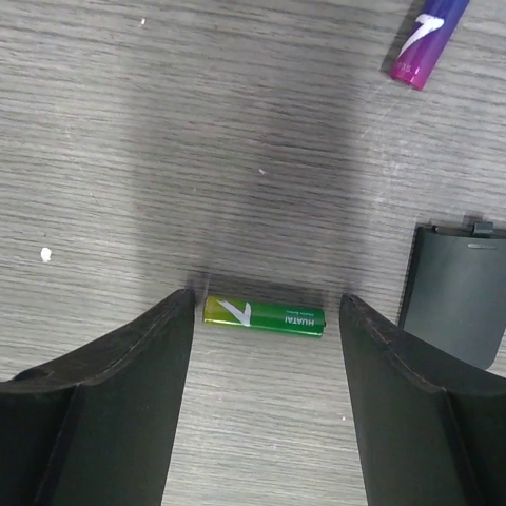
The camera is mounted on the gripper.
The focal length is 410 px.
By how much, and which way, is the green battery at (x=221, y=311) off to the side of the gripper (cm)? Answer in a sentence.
The TCP must translate sideways to align with the green battery at (x=221, y=311), by 1.5 centimetres to the left.
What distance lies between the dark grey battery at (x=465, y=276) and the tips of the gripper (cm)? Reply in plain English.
Distance from the fingertips to the dark grey battery at (x=465, y=276): 7.0 centimetres.
